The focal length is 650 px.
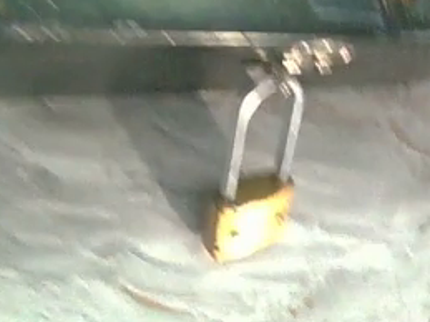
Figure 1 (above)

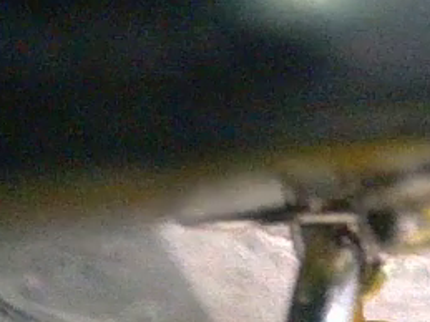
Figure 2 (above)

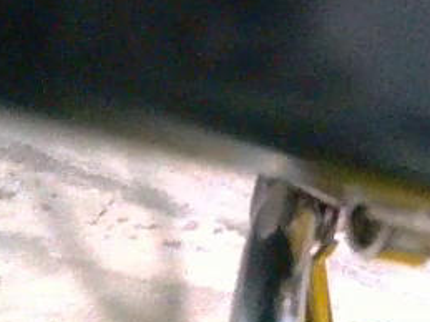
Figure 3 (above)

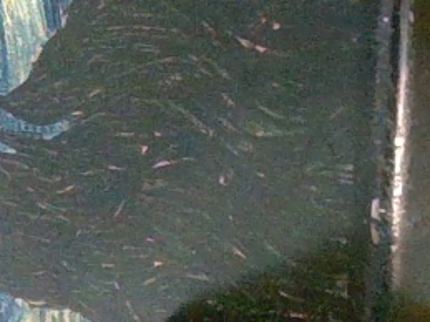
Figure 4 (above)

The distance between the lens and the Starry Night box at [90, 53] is 95mm.
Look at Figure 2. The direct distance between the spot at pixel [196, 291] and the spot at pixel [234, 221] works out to 12mm.
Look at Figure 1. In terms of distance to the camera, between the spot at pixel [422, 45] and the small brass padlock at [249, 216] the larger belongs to the small brass padlock at [249, 216].
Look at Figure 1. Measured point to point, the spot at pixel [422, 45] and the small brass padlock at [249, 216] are 80mm apart.
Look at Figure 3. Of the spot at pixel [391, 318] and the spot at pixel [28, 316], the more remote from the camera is the spot at pixel [391, 318].
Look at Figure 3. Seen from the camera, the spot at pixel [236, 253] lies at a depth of 115mm.
